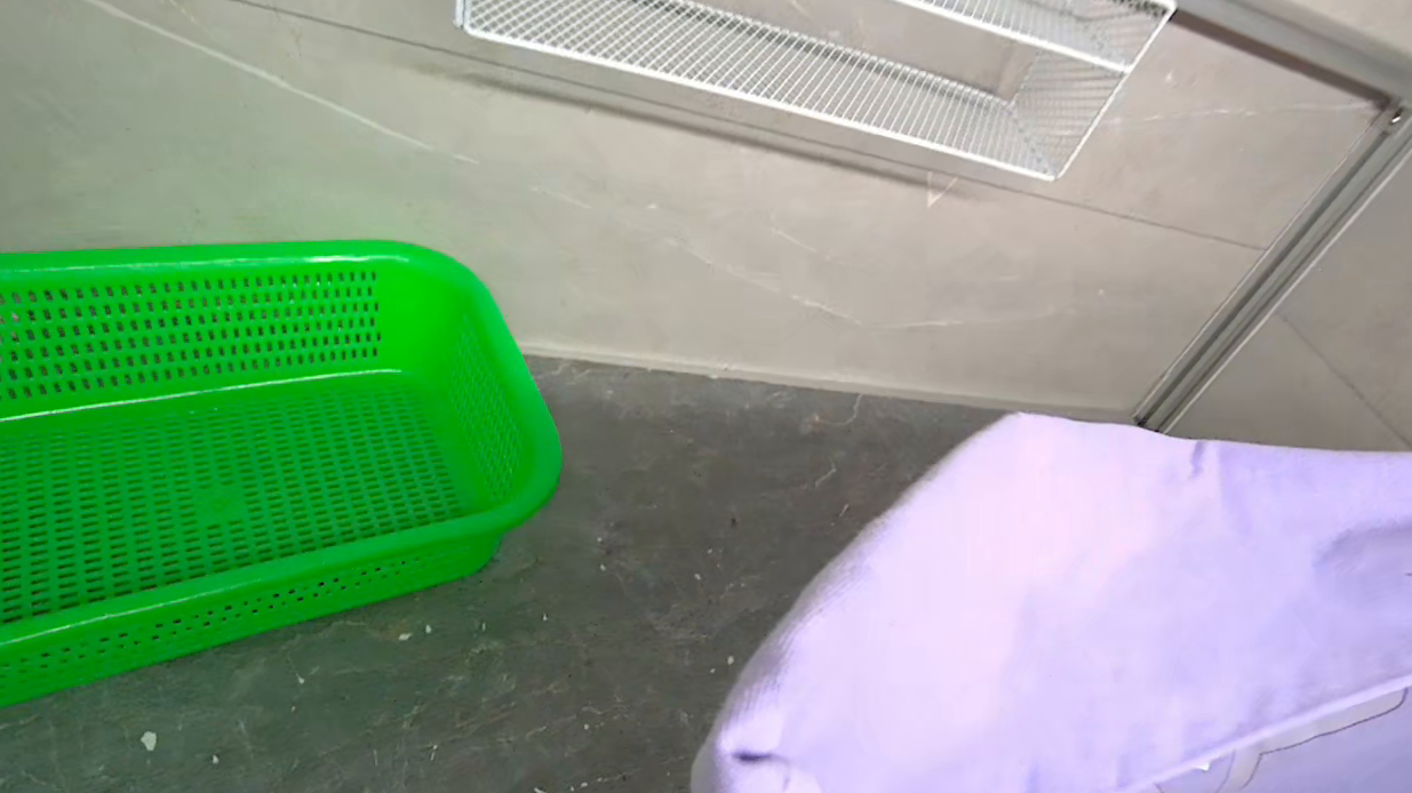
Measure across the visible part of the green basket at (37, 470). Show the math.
Real size ≈ 24.6 cm
Edge pixels: (106, 251), (125, 670)
Apparent size = sqrt((125 - 106)^2 + (670 - 251)^2) = 419 px
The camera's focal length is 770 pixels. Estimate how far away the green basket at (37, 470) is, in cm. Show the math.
Distance from the camera = focal length * real size / apparent size = 770 * 24.6 / 419 = 45.2 cm
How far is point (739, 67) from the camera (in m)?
0.50
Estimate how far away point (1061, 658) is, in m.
0.16
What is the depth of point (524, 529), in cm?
56.5
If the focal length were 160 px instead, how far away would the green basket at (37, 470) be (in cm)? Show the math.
Distance from the camera = focal length * real size / apparent size = 160 * 24.6 / 419 = 9.4 cm
